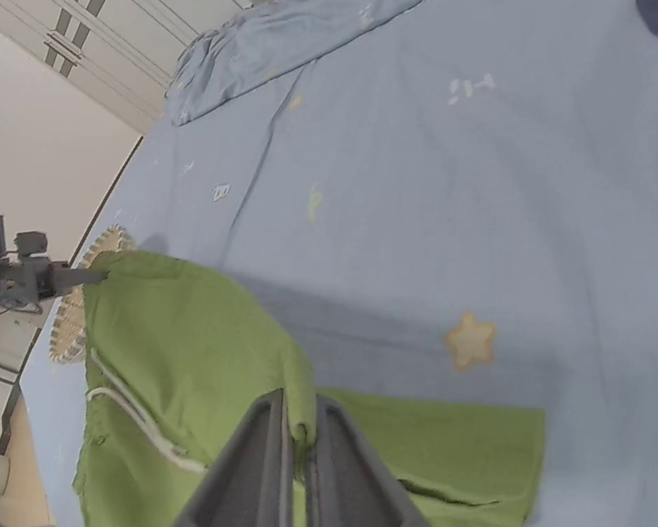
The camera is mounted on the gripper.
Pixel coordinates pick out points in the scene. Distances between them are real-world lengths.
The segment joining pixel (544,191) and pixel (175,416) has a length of 35.3 cm.
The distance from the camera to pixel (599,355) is 17.5 cm.
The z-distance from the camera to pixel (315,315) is 31.8 cm.
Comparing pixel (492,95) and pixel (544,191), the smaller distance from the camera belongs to pixel (544,191).
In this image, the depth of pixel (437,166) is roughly 30.3 cm.
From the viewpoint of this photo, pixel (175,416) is 30.3 cm away.
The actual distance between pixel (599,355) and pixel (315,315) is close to 21.6 cm.
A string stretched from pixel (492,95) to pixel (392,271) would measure 18.6 cm.
